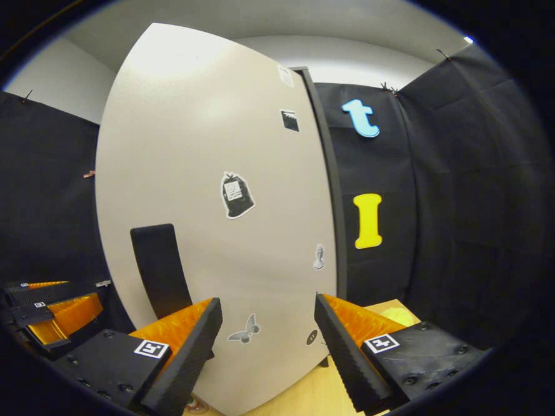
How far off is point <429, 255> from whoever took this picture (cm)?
69.3 centimeters

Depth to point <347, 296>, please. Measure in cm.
80.0 centimeters

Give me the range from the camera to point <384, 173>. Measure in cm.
77.9 centimeters

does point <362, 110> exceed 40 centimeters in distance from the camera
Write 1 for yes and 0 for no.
1

